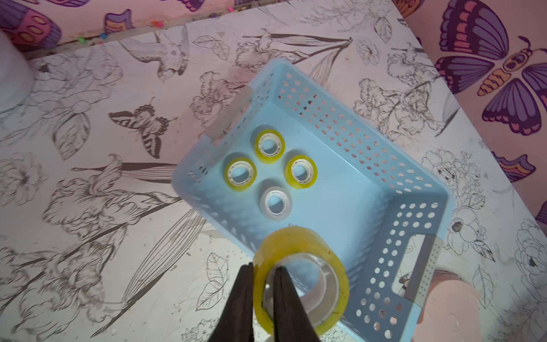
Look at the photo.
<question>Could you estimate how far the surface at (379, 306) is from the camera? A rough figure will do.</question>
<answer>10 in.</answer>
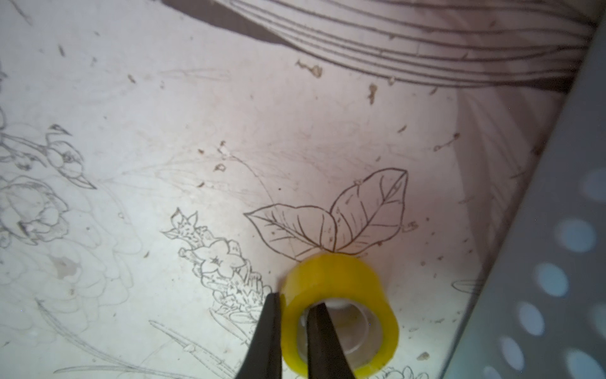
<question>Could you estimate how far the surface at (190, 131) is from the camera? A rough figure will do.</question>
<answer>3 in.</answer>
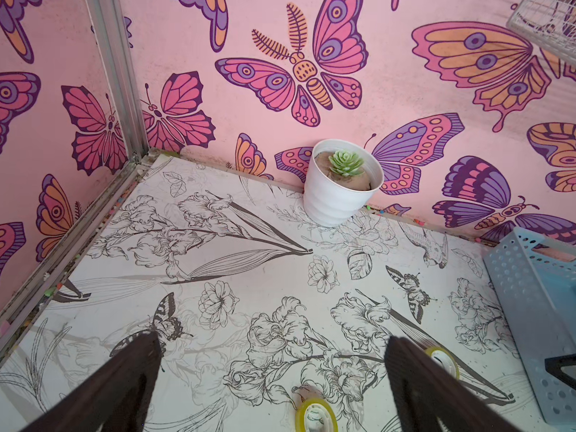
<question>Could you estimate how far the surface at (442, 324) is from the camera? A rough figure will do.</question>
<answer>16 in.</answer>
